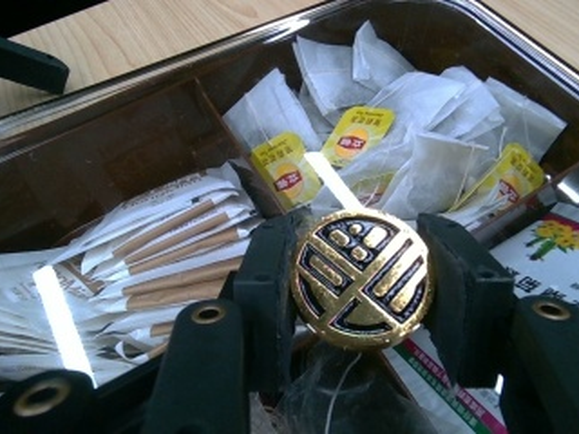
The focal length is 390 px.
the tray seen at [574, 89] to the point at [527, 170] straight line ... 37mm
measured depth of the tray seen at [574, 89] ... 150mm
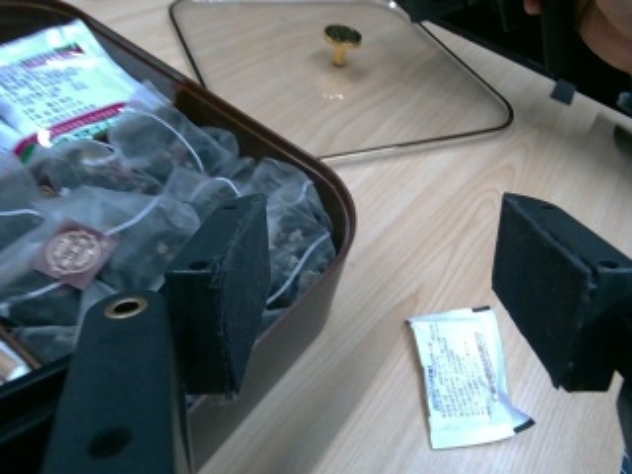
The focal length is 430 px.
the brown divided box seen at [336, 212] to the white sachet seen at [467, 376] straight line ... 103mm
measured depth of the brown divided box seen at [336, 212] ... 185mm
